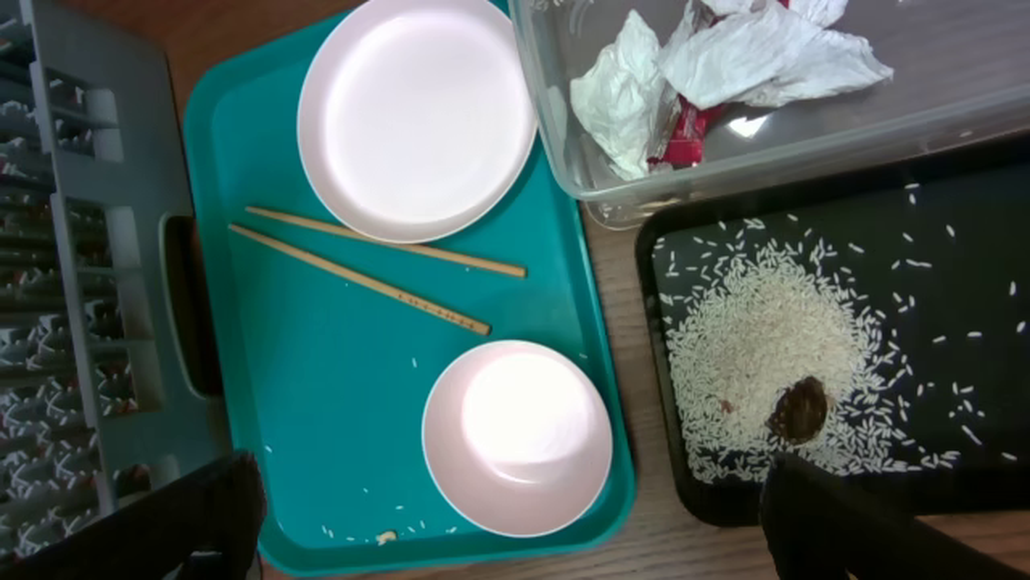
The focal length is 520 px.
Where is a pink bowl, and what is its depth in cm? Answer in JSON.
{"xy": [517, 427], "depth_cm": 35.5}
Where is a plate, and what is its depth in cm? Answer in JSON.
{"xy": [416, 118], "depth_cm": 38.5}
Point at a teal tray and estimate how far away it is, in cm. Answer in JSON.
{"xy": [333, 355], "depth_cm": 40.3}
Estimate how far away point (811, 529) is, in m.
0.080
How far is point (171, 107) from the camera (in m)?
0.444
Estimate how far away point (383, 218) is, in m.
0.385
